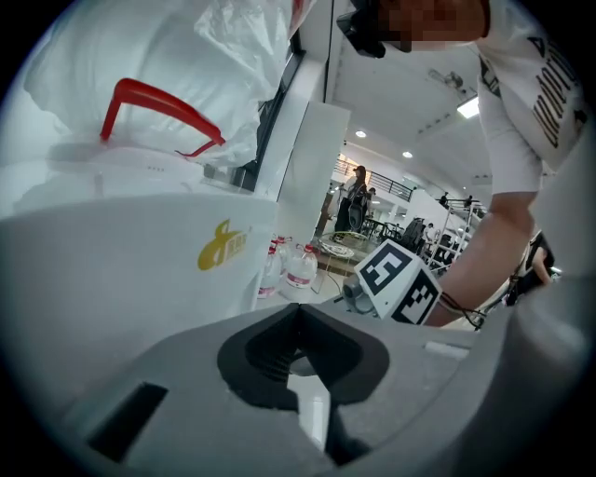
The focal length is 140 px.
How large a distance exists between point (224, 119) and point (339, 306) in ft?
0.841

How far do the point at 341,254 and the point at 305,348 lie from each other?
1493mm

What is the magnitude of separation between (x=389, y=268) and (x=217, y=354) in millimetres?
143

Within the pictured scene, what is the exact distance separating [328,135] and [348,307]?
143.6 centimetres

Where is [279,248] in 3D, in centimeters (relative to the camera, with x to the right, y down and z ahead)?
(-16.3, 9.9, 121.8)

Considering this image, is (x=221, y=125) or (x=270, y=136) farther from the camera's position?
(x=270, y=136)

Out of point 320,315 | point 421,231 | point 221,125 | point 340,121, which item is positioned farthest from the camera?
point 421,231

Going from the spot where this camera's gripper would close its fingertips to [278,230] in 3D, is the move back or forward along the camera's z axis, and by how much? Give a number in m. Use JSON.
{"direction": "forward", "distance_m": 1.251}

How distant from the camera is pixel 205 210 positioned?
61 millimetres

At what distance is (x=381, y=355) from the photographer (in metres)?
0.040

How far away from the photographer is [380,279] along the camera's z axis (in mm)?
122

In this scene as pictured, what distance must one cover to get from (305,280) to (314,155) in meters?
1.152

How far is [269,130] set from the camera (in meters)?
1.131

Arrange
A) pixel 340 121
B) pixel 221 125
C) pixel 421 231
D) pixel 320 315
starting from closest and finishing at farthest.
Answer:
pixel 320 315
pixel 221 125
pixel 340 121
pixel 421 231

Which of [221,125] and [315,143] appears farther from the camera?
[315,143]

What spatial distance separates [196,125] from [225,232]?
0.318ft

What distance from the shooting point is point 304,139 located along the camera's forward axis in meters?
1.158

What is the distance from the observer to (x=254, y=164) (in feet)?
3.908

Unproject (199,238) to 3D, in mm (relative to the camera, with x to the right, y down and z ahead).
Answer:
(-49, 1, 61)

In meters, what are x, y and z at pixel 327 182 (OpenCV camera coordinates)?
(0.267, -0.509, 1.236)

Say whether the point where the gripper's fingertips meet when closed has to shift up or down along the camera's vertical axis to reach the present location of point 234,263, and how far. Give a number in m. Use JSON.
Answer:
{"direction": "up", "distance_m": 0.033}

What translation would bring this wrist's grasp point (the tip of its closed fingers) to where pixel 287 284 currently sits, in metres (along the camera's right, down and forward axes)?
(-0.110, 0.382, 1.131)

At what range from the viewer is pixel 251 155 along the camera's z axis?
22.9 cm

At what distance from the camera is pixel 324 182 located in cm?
123.8

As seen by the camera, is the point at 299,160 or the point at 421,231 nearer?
the point at 299,160

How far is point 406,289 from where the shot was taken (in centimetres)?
9.3

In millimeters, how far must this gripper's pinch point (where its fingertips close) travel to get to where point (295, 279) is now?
1151
